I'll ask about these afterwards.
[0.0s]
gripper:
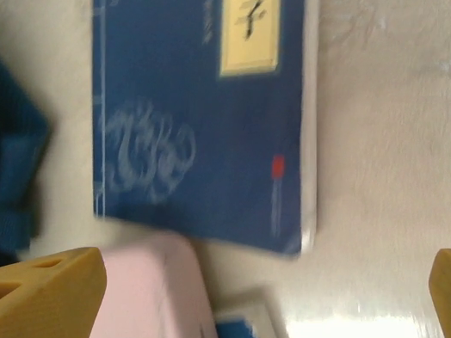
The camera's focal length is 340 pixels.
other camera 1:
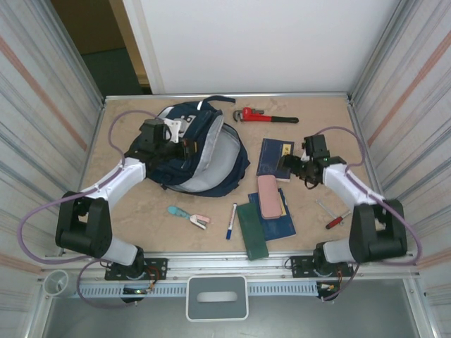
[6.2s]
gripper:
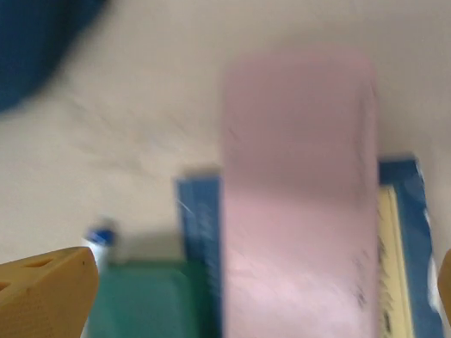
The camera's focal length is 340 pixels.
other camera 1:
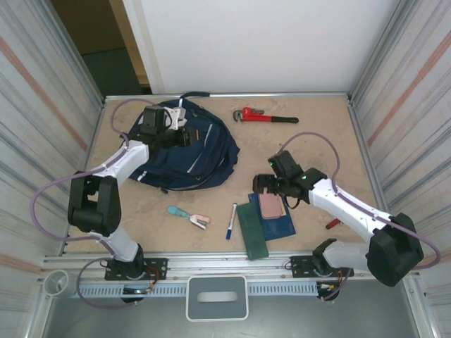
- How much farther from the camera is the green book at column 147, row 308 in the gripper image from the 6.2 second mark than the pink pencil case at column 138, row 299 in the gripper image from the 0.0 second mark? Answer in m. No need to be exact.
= 0.03
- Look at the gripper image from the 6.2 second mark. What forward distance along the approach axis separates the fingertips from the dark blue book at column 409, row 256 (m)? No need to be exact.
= 0.05
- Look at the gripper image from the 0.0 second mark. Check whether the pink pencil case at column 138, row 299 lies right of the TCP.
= No
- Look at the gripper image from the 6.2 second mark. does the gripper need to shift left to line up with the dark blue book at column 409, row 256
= No
